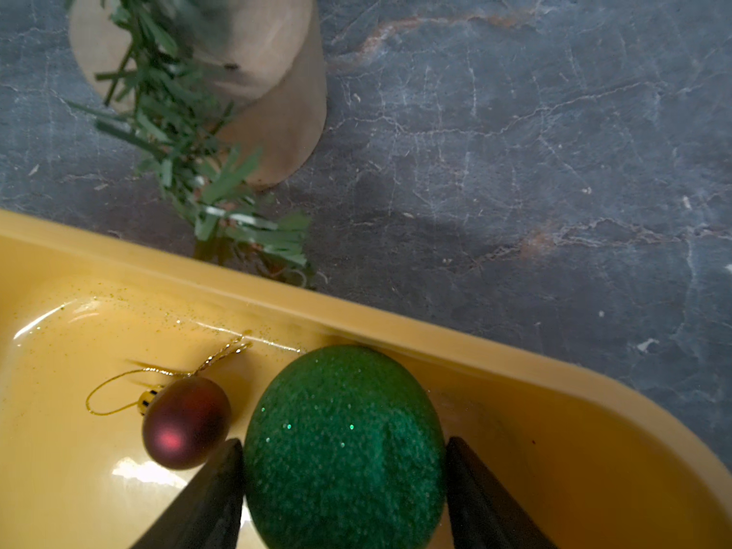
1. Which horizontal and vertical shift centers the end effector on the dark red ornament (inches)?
2.1 inches to the left, then 0.1 inches up
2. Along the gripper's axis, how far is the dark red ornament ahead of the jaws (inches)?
0.4 inches
